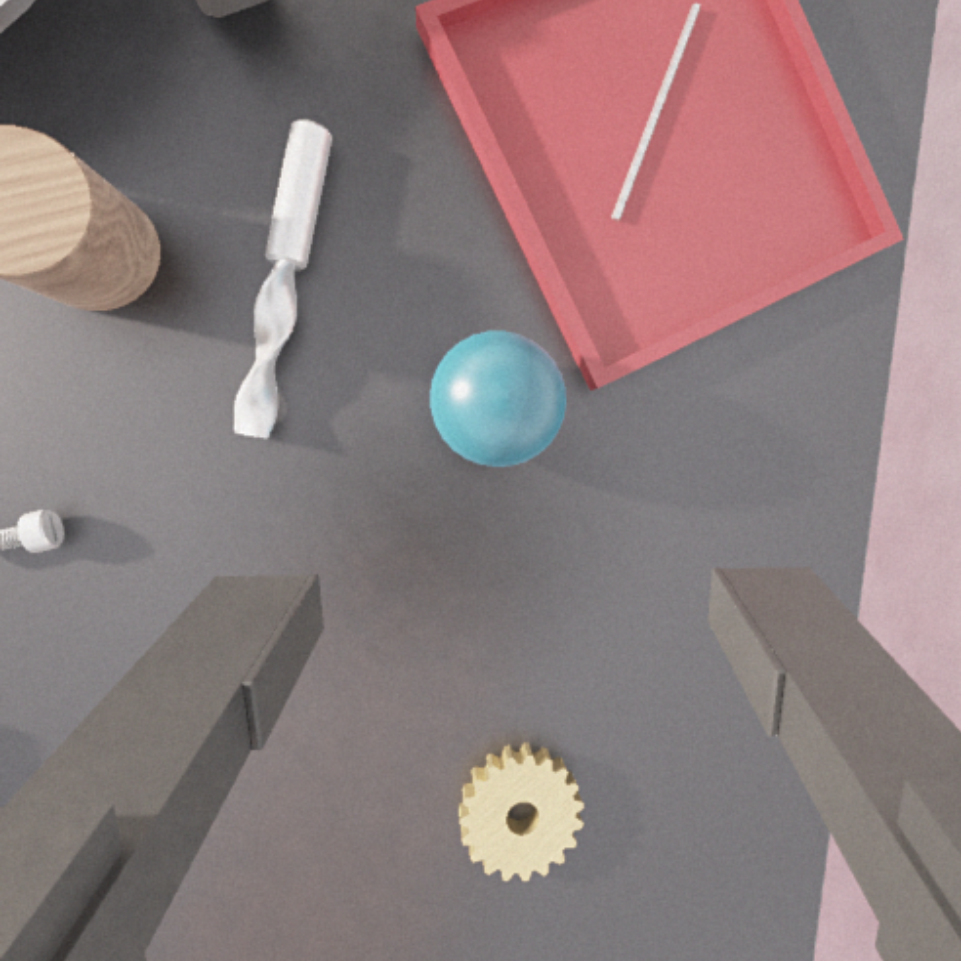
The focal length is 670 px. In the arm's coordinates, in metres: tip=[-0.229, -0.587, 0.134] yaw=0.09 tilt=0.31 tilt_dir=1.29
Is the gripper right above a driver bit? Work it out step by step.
Driver bit: pixel (655, 112)
Going straight down, the gripper lands at: (476, 521)
Gap right in the picture ≈ 0.059 m
Gap up in the picture ≈ 0.133 m
Picture right, in the arm's axes = (cos(yaw), sin(yaw)) = (cos(0.09), sin(0.09)) = (0.996, 0.090)
Picture up, in the arm's axes = (-sin(yaw), cos(yaw)) = (-0.090, 0.996)
Move = gap right · picture right + gap up · picture up = 0.059 · (0.996, 0.090) + 0.133 · (-0.090, 0.996) = (0.047, 0.138) m
New position = tip + move = (-0.229, -0.587) + (0.047, 0.138) = (-0.182, -0.449) m
Distance to move = √(0.047² + 0.138²) = 0.146 m
Lined up (within 0.02 m)? 0.146 ≥ 0.02, so no
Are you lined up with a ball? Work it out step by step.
Ball: pixel (499, 399)
Going straight down, the gripper lands at: (476, 521)
Gap right in the picture ≈ 0.004 m
Gap up in the picture ≈ 0.036 m
Picture right, in the arm's axes = (cos(yaw), sin(yaw)) = (cos(0.09), sin(0.09)) = (0.996, 0.090)
Picture up, in the arm's axes = (-sin(yaw), cos(yaw)) = (-0.090, 0.996)
Move = gap right · picture right + gap up · picture up = 0.004 · (0.996, 0.090) + 0.036 · (-0.090, 0.996) = (0.001, 0.036) m
New position = tip + move = (-0.229, -0.587) + (0.001, 0.036) = (-0.228, -0.551) m
Distance to move = √(0.001² + 0.036²) = 0.036 m
Lined up (within 0.02 m)? 0.036 ≥ 0.02, so no
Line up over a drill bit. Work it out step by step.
Drill bit: pixel (282, 282)
Going straight down, the gripper lands at: (476, 521)
Gap right in the picture ≈ -0.058 m
Gap up in the picture ≈ 0.073 m
Picture right, in the arm's axes = (cos(yaw), sin(yaw)) = (cos(0.09), sin(0.09)) = (0.996, 0.090)
Picture up, in the arm's axes = (-sin(yaw), cos(yaw)) = (-0.090, 0.996)
Move = gap right · picture right + gap up · picture up = -0.058 · (0.996, 0.090) + 0.073 · (-0.090, 0.996) = (-0.064, 0.067) m
New position = tip + move = (-0.229, -0.587) + (-0.064, 0.067) = (-0.293, -0.520) m
Distance to move = √((-0.064)² + 0.067²) = 0.093 m
Lined up before moving (within 0.02 m)? 0.093 ≥ 0.02, so no
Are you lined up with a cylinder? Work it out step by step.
Cylinder: pixel (69, 227)
Going straight down, the gripper lands at: (476, 521)
Gap right in the picture ≈ -0.099 m
Gap up in the picture ≈ 0.077 m
Picture right, in the arm's axes = (cos(yaw), sin(yaw)) = (cos(0.09), sin(0.09)) = (0.996, 0.090)
Picture up, in the arm's axes = (-sin(yaw), cos(yaw)) = (-0.090, 0.996)
Move = gap right · picture right + gap up · picture up = -0.099 · (0.996, 0.090) + 0.077 · (-0.090, 0.996) = (-0.106, 0.068) m
New position = tip + move = (-0.229, -0.587) + (-0.106, 0.068) = (-0.335, -0.519) m
Distance to move = √((-0.106)² + 0.068²) = 0.126 m
Lined up (within 0.02 m)? 0.126 ≥ 0.02, so no
